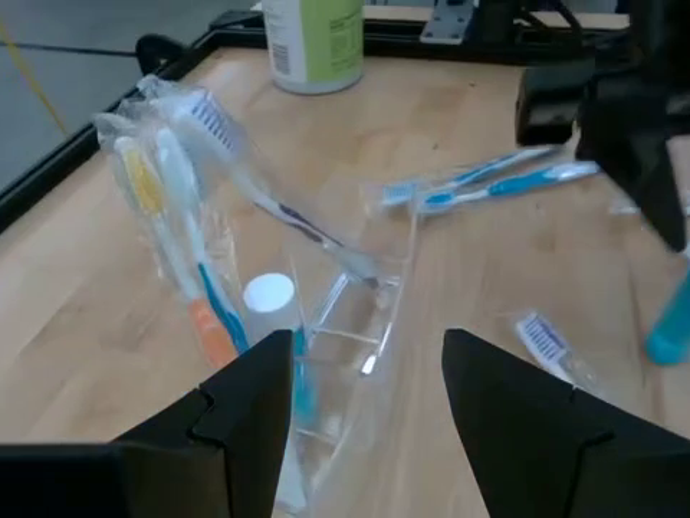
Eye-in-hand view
Estimate the camera's range to pixel (505,366).
8.4 centimetres, roughly.
Which one is deeper in the image, pixel (529,387) or pixel (618,236)?
My answer is pixel (618,236).
Pixel (98,229) — depth?
Somewhere near 38.4 centimetres.
Tell me which of pixel (341,268) and pixel (653,66) sits nearer to the lens.
It looks like pixel (653,66) is nearer.
Length of the straight line joining pixel (618,236) and pixel (505,366)?
roughly 31.6 centimetres
